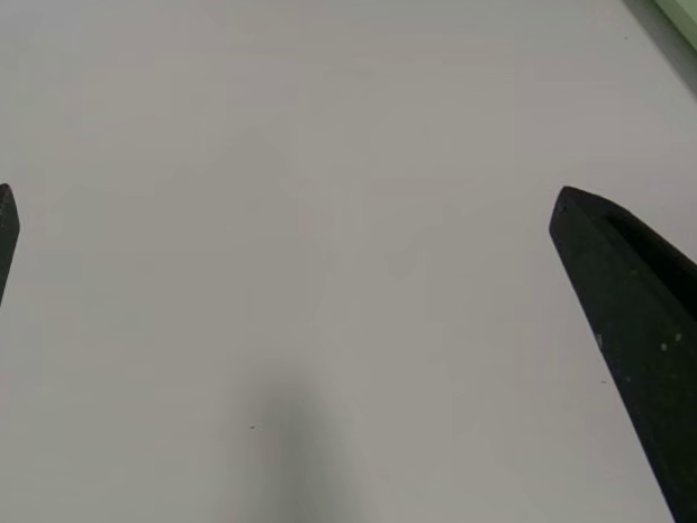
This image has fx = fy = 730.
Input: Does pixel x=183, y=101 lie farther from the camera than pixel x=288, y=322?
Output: Yes.
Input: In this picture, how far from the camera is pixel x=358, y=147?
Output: 27.8 cm.
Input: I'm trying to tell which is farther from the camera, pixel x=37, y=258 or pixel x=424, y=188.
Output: Pixel x=424, y=188.
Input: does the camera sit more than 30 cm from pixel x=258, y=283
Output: No.
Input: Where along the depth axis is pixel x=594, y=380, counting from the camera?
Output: 21.7 cm.
